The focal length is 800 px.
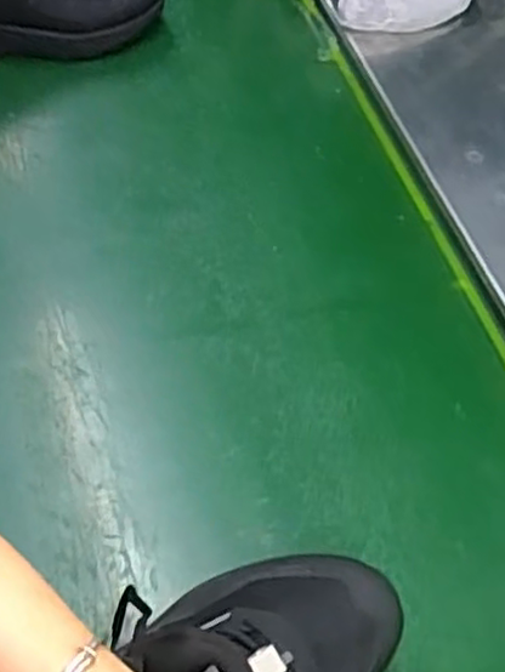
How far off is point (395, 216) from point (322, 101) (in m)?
0.173

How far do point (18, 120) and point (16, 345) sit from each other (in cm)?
27.7

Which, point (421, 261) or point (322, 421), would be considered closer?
point (322, 421)

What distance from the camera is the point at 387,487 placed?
669mm

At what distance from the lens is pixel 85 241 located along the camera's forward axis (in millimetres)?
755

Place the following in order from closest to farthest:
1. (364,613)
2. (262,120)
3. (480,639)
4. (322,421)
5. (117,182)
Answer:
(364,613), (480,639), (322,421), (117,182), (262,120)

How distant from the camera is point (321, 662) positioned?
528 mm

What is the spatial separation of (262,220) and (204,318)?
133 millimetres

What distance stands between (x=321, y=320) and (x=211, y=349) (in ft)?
0.350

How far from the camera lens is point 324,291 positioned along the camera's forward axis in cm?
76.5

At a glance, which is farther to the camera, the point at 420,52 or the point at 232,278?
the point at 420,52

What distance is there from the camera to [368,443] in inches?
27.06

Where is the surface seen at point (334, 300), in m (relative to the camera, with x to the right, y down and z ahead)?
(0.075, -0.033, 0.762)

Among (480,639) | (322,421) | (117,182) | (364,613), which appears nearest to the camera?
(364,613)

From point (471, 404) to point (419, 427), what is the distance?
0.055 m

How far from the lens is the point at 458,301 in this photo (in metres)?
0.782

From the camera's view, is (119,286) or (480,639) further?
(119,286)

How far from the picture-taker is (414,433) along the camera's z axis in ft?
2.304

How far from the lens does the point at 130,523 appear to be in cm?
60.7

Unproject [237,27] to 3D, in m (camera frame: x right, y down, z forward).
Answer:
(-0.020, -0.373, 0.976)

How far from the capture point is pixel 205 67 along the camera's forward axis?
922 millimetres

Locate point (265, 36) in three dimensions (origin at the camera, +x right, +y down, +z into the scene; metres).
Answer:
(0.013, -0.360, 0.978)

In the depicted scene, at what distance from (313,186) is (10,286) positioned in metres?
0.326
